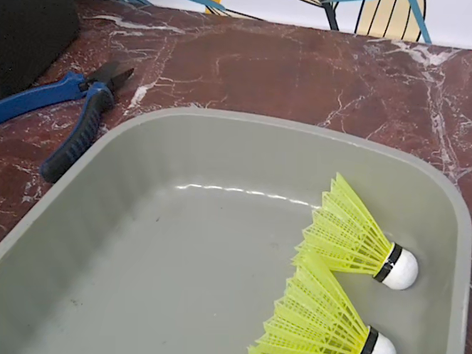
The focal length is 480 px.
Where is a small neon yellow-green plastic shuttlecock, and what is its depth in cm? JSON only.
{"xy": [342, 236], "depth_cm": 30.4}
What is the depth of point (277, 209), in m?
0.370
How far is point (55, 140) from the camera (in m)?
0.433
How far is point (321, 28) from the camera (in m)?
0.582
